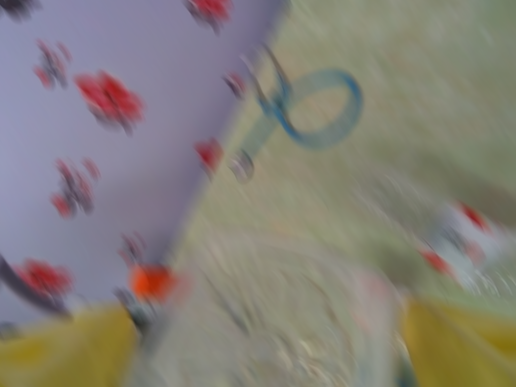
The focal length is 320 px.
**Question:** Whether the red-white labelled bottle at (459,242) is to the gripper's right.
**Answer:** Yep

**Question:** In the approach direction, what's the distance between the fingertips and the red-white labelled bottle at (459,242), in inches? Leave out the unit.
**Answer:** 6.3

